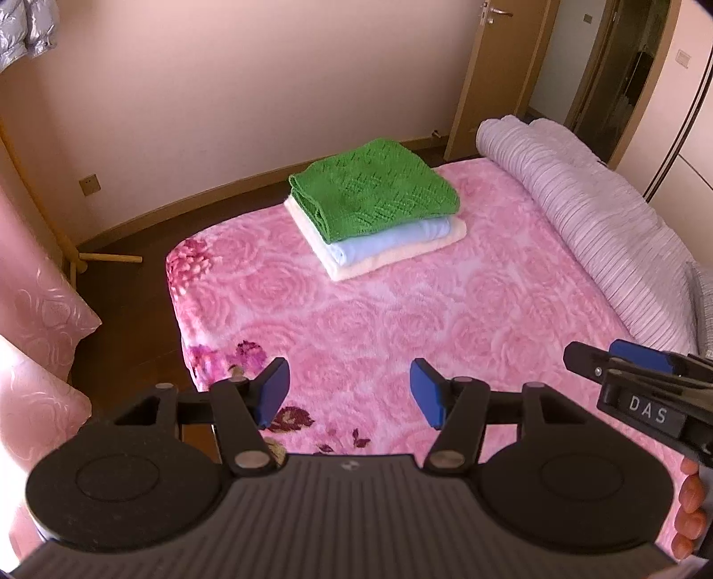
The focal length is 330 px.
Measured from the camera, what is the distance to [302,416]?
0.449 metres

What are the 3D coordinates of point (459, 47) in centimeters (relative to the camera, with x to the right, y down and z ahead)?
(61.0, -132.9, 143.6)

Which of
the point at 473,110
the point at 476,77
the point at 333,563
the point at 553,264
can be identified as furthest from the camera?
the point at 473,110

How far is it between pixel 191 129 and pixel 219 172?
27.0cm

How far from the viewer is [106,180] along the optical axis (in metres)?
1.064

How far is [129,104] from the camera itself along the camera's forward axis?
91.0cm

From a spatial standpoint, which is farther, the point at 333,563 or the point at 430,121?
the point at 430,121

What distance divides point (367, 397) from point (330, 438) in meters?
0.086

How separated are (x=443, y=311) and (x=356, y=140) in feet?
4.420

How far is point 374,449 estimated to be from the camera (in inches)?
16.85

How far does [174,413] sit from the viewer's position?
7.5 centimetres

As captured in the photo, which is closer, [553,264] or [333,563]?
[333,563]

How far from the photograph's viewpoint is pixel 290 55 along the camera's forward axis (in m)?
1.118

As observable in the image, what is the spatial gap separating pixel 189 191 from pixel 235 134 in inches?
13.16

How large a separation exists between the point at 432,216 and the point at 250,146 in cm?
110.3

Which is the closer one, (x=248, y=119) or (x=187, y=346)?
(x=187, y=346)

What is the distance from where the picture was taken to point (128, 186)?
115.6 centimetres

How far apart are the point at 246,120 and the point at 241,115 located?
0.115ft

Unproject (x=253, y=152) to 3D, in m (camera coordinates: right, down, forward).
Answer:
(-0.442, -0.614, 1.403)

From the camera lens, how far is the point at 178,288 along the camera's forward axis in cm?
54.6

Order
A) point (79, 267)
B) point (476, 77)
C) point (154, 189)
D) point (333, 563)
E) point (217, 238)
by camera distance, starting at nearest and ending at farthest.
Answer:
point (333, 563) → point (217, 238) → point (79, 267) → point (154, 189) → point (476, 77)

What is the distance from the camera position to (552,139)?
878 mm

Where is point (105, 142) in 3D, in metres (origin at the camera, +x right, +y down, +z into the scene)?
(-0.953, -0.561, 0.952)
